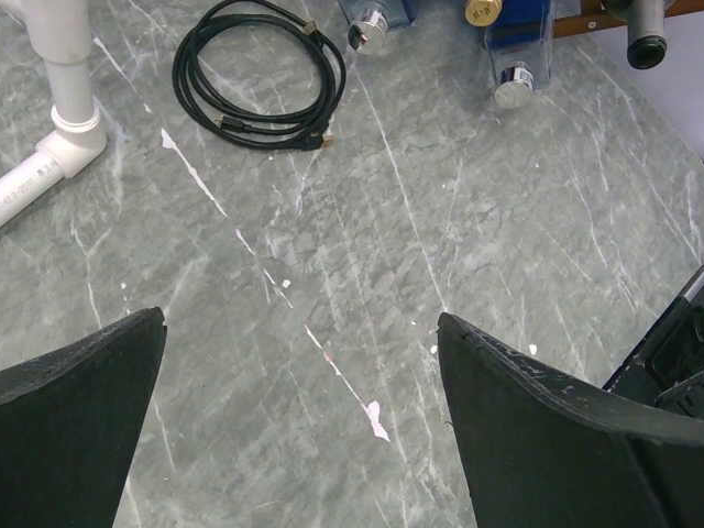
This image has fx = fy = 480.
Operator: which one is more distant the spot at pixel <276, 50> or the spot at pixel <266, 462>
[a] the spot at pixel <276, 50>
[b] the spot at pixel <266, 462>
Robot: a
Operator: which one is more distant the spot at pixel <560, 451> or the spot at pixel <239, 367>
[a] the spot at pixel <560, 451>
[b] the spot at pixel <239, 367>
Robot: b
Operator: which one is more distant the spot at pixel <312, 382> or the spot at pixel <690, 251>
[a] the spot at pixel <312, 382>
[b] the spot at pixel <690, 251>
Robot: b
Operator: The spot at pixel <308, 396> is how far from the camera?
[a] 39.9 inches
[b] 14.7 inches
[c] 8.9 inches
[d] 24.2 inches
Robot: b
